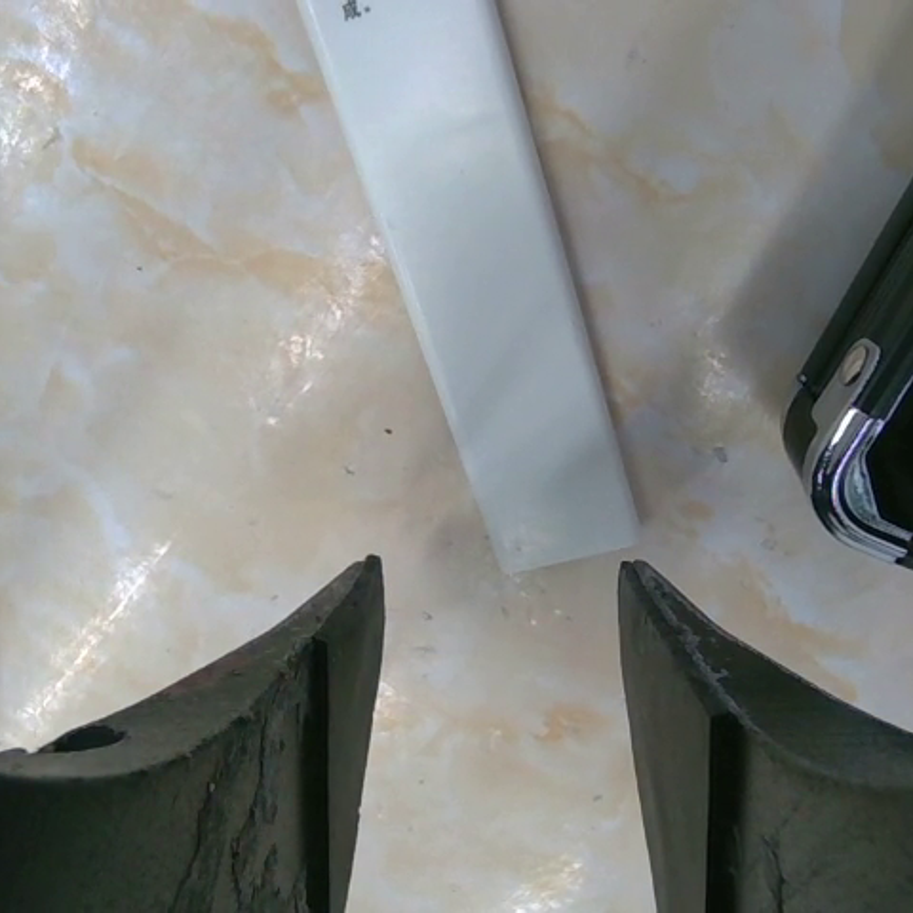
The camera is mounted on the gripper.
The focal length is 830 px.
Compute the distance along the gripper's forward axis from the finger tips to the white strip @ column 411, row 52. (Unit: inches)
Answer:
That'd be 2.0 inches.
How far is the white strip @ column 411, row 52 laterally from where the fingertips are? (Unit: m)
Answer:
My estimate is 0.013 meters left.
